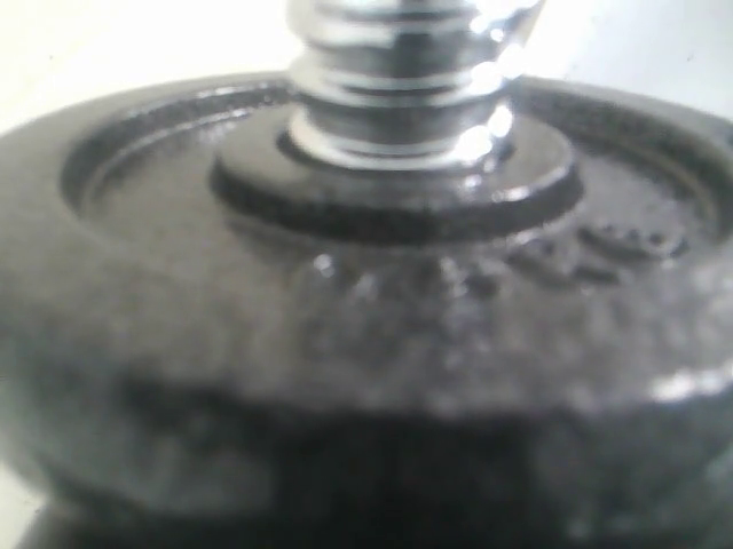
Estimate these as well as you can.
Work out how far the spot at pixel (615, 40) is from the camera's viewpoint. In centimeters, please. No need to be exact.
19 cm
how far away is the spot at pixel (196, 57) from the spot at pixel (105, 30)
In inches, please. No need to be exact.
1 in
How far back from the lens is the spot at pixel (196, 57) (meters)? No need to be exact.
0.17 m
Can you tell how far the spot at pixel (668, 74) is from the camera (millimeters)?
201 mm
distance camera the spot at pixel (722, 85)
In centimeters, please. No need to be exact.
21 cm
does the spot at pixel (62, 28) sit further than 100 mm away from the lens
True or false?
true
